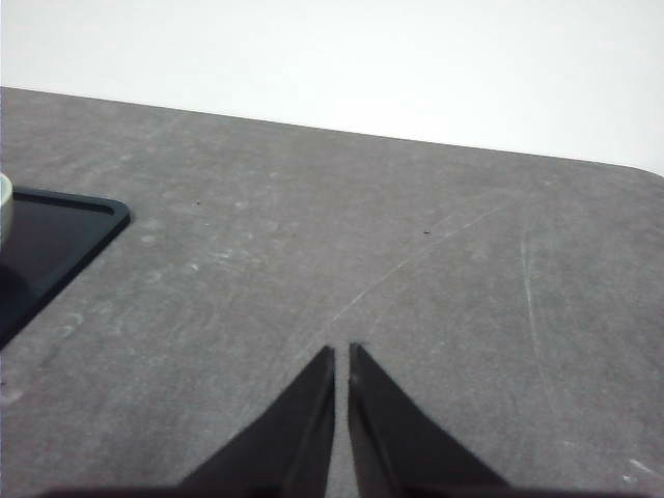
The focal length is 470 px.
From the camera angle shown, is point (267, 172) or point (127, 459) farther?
point (267, 172)

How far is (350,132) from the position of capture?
0.713m

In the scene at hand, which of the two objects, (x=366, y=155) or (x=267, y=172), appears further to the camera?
(x=366, y=155)

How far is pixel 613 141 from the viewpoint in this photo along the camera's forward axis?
68.0 centimetres

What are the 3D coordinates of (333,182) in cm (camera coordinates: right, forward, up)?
(-0.9, 54.8, 7.7)

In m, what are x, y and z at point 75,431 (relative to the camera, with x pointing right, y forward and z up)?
(-0.135, 0.239, -0.093)

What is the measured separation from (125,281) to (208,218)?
4.45 inches

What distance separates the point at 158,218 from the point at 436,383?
287 mm

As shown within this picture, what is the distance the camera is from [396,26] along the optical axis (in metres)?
0.630

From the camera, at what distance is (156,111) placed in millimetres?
691

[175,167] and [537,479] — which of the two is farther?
[175,167]

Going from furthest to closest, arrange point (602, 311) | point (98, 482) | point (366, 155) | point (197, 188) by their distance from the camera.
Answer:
point (366, 155) → point (197, 188) → point (602, 311) → point (98, 482)

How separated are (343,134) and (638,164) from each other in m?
0.436

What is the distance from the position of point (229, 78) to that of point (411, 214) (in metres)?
0.364

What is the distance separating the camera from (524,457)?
0.256m

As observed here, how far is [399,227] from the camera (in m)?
0.468

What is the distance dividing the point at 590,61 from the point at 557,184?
17.1 centimetres

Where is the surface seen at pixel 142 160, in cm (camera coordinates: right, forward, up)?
(-22.5, 53.5, 9.9)

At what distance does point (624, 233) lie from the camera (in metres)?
0.513

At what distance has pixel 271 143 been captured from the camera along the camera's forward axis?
0.633m

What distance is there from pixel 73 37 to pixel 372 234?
547 mm

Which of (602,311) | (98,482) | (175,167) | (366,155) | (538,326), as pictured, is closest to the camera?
(98,482)

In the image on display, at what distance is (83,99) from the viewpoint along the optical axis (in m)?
0.701
